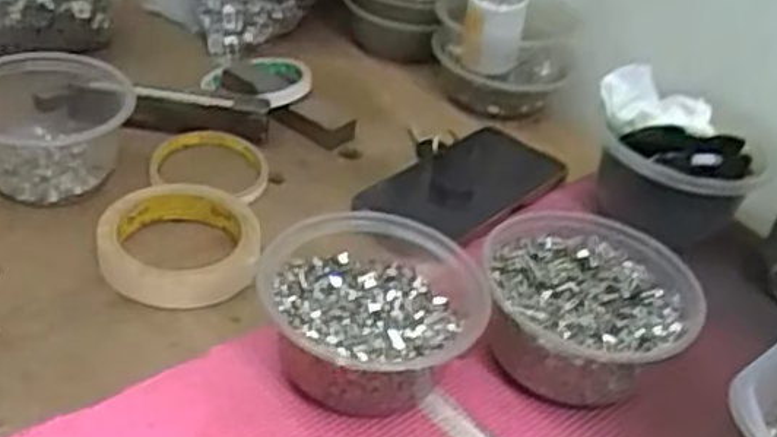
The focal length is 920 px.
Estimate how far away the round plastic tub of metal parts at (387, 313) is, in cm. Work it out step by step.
Opposite edges: (261, 301), (491, 301)
Actual size ~ 12.3 cm
Size in the image = 491 - 261 = 230 px
Distance = focal length * actual size / size in the image = 920 * 12.3 / 230 = 49.2 cm
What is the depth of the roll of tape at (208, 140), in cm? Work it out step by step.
Opposite edges: (151, 153), (269, 176)
Actual size ~ 8.6 cm
Size in the image = sqrt((269 - 151)**2 + (176 - 153)**2) = 120 px
Distance = focal length * actual size / size in the image = 920 * 8.6 / 120 = 65.9 cm
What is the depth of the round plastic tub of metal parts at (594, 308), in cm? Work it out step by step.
Opposite edges: (492, 308), (707, 308)
Actual size ~ 11.9 cm
Size in the image = 707 - 492 = 215 px
Distance = focal length * actual size / size in the image = 920 * 11.9 / 215 = 50.9 cm
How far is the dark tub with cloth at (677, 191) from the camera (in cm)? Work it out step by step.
Opposite edges: (599, 83), (758, 185)
Actual size ~ 12.5 cm
Size in the image = sqrt((758 - 599)**2 + (185 - 83)**2) = 189 px
Distance = focal length * actual size / size in the image = 920 * 12.5 / 189 = 60.8 cm
